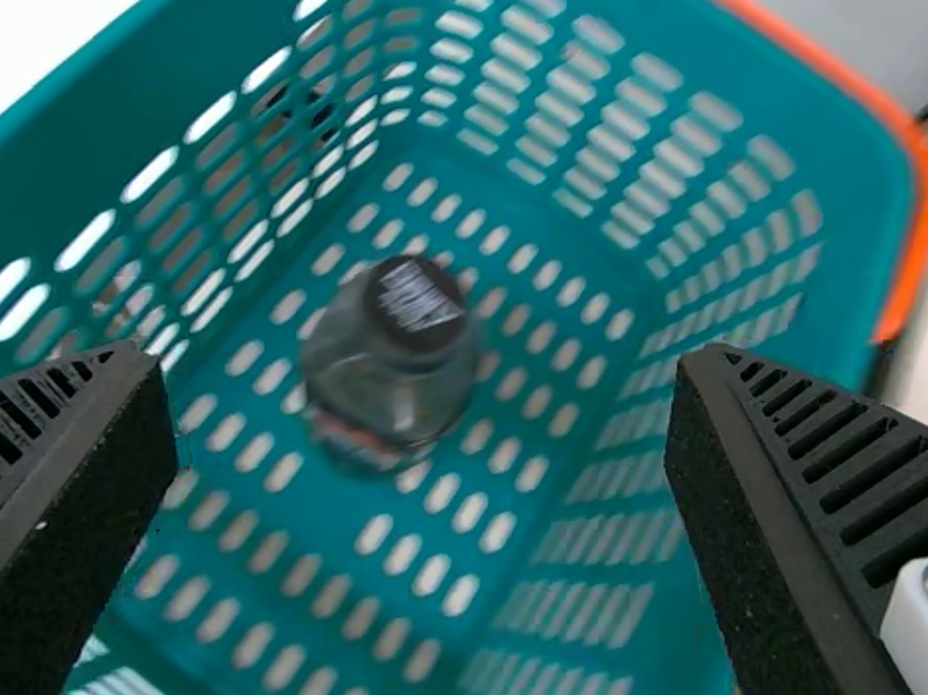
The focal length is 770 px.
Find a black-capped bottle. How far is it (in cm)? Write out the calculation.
Pixel: (389, 378)
Edge pixels: (323, 314), (461, 409)
Size in the image = sqrt((461 - 323)^2 + (409 - 314)^2) = 168 px
Real size ≈ 6.4 cm
Depth = focal length * real size / size in the image = 770 * 6.4 / 168 = 29.3 cm
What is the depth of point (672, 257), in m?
0.442
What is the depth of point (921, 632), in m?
0.063
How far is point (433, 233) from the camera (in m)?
0.467
